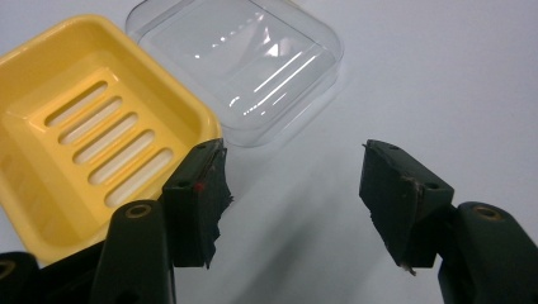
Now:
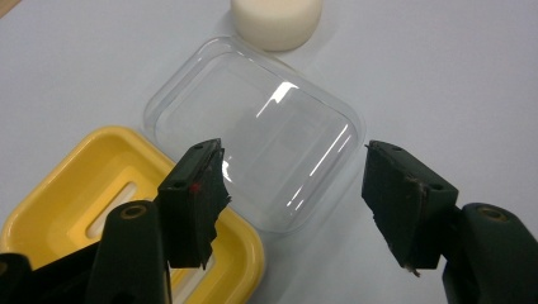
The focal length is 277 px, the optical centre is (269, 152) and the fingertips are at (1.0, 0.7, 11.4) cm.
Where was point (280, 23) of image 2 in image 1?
out of view
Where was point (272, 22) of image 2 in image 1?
out of view
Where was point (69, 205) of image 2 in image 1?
[33, 90]
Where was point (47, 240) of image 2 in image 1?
[3, 119]
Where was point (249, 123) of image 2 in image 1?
[233, 44]
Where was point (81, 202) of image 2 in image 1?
[48, 90]
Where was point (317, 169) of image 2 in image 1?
[289, 82]
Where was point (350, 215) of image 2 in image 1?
[319, 136]
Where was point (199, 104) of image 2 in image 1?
[188, 26]
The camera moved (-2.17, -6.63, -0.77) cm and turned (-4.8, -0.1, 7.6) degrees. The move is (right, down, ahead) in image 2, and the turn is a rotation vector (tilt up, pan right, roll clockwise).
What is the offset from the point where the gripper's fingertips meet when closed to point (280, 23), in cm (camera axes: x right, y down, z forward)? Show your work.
In image 1: out of view, so can't triangulate
Depth ≈ 18.2 cm
Right of the camera = (x - centre x) × depth / focal length = (280 - 269) × 18.2 / 277 = 0.7 cm
Down from the camera = (y - centre y) × depth / focal length = (23 - 152) × 18.2 / 277 = -8.5 cm
Offset = (right, down, depth) - fingertips = (0.7, -8.5, 18.2) - (1.0, 0.7, 11.4) = (-0.3, -9.2, 6.8) cm
Is that point where the fingertips would close? no
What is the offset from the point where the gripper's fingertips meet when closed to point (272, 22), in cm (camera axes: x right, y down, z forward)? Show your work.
In image 1: out of view, so can't triangulate
Depth ≈ 18.1 cm
Right of the camera = (x - centre x) × depth / focal length = (272 - 269) × 18.1 / 277 = 0.2 cm
Down from the camera = (y - centre y) × depth / focal length = (22 - 152) × 18.1 / 277 = -8.5 cm
Offset = (right, down, depth) - fingertips = (0.2, -8.5, 18.1) - (1.0, 0.7, 11.4) = (-0.8, -9.2, 6.7) cm
Is that point where the fingertips would close? no
